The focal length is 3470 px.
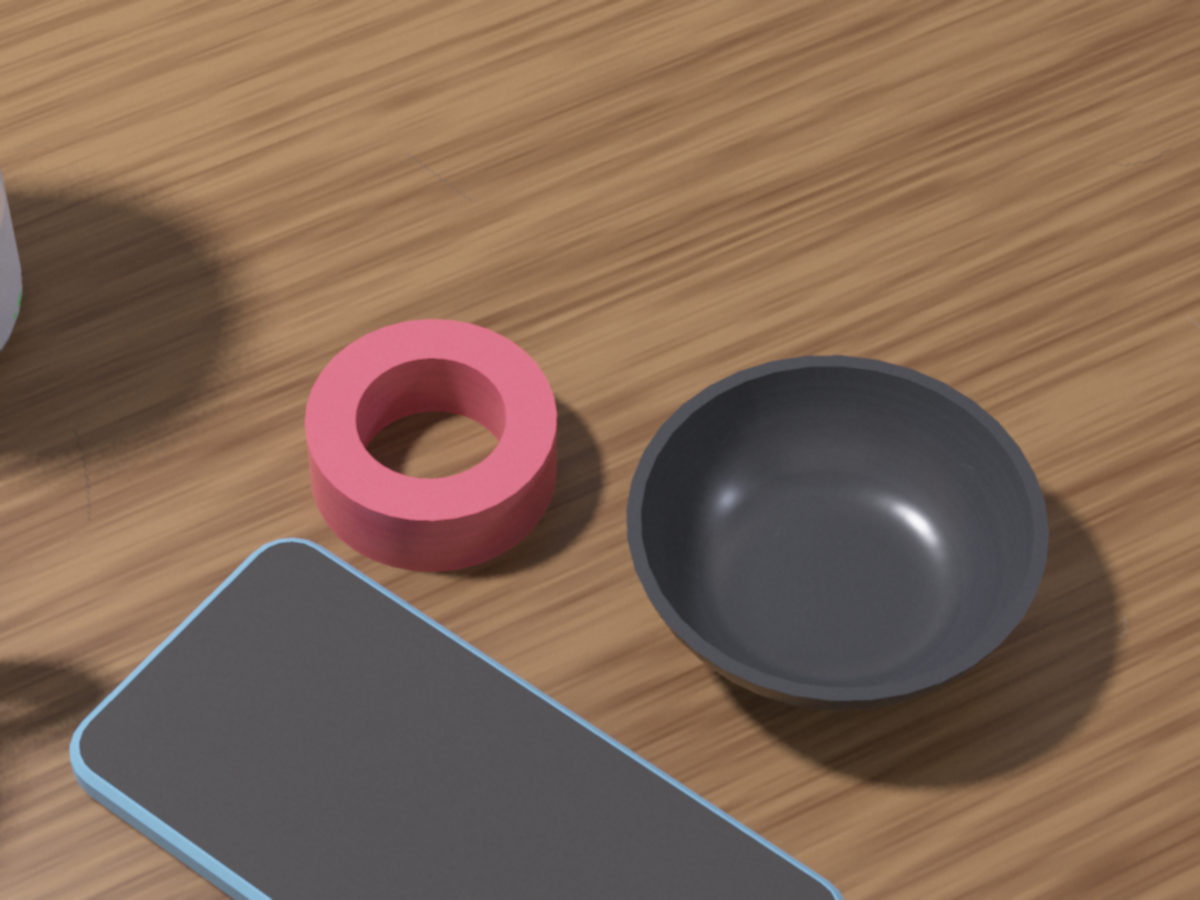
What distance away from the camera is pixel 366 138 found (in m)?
0.806

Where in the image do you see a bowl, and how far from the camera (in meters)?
[837, 531], 0.736 meters

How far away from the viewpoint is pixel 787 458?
2.428 ft

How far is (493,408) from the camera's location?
0.747 metres

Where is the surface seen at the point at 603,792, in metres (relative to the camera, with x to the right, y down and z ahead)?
(0.001, 0.068, 0.693)

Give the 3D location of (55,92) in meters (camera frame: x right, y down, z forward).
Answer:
(-0.128, -0.084, 0.814)

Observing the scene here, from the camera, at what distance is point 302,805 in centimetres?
69.0

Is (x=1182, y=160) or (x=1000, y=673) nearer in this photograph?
(x=1000, y=673)

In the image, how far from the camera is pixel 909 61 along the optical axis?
0.821 m

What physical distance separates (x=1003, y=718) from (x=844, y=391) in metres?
0.078

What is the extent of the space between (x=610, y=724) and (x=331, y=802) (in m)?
0.061

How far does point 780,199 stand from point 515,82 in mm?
71

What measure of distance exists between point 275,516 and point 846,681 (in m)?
0.128

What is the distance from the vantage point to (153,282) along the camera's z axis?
780 millimetres

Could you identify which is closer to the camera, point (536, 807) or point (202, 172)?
point (536, 807)

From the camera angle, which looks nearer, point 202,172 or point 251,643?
point 251,643

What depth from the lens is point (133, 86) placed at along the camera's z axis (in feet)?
2.673

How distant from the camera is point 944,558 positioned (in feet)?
2.395
